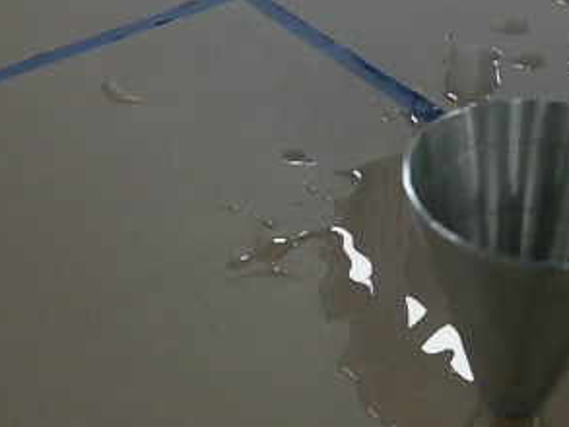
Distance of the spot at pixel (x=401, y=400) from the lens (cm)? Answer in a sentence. From the lens, the spot at pixel (x=401, y=400) is about 26.3 centimeters away.
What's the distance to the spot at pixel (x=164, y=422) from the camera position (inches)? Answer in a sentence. From where the picture was taken, the spot at pixel (x=164, y=422) is about 10.5 inches away.
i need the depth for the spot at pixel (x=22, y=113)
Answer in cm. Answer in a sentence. From where the picture was taken, the spot at pixel (x=22, y=113) is about 39.2 centimeters away.
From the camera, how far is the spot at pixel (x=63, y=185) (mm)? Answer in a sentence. From where the picture was taken, the spot at pixel (x=63, y=185) is about 354 millimeters away.
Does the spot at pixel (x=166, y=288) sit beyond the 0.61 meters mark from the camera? Nope.
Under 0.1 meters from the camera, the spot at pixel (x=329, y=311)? Nope.
